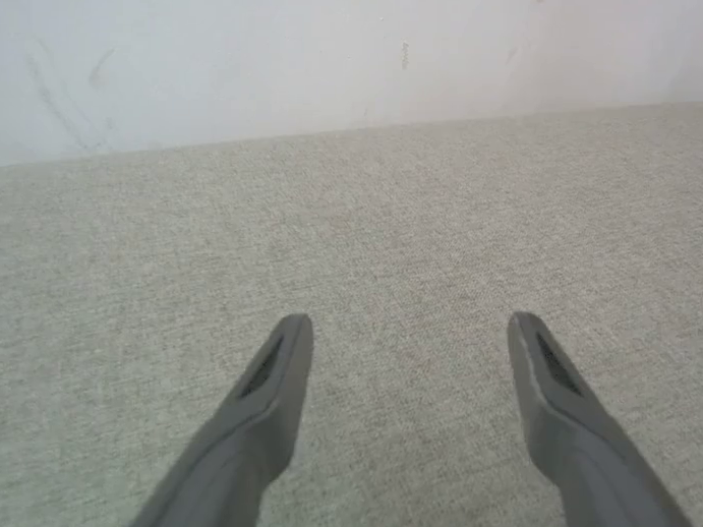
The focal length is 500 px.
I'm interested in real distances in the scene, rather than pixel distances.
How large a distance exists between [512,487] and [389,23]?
0.378 metres

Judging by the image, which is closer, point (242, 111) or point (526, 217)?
point (526, 217)

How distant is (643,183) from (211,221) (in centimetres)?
19.8

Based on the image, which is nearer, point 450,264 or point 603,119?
point 450,264

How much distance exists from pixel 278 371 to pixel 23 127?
386 millimetres

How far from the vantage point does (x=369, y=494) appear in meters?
0.115

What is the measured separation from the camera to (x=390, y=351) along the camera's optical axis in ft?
0.481

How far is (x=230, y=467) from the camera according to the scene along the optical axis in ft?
0.233

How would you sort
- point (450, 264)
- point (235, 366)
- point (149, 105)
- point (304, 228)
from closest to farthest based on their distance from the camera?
point (235, 366), point (450, 264), point (304, 228), point (149, 105)

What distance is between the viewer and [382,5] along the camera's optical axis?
1.279 feet

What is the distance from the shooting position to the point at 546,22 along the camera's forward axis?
0.437 meters

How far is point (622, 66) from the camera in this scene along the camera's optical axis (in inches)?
19.49

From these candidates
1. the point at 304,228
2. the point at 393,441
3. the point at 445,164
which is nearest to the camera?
the point at 393,441

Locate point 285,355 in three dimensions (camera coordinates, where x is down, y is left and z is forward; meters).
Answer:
(0.016, 0.011, 0.091)

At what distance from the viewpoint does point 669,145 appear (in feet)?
0.865

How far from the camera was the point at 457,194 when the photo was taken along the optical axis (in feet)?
0.717

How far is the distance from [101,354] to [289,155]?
14.2 cm

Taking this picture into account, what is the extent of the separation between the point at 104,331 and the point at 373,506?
0.096 meters

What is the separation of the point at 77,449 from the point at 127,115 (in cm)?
32.6

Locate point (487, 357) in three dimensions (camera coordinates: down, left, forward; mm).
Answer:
(27, -39, 142)

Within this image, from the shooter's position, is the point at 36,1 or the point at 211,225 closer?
the point at 211,225

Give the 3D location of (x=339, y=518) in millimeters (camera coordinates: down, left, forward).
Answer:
(55, 3, 111)

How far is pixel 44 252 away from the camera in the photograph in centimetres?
19.4
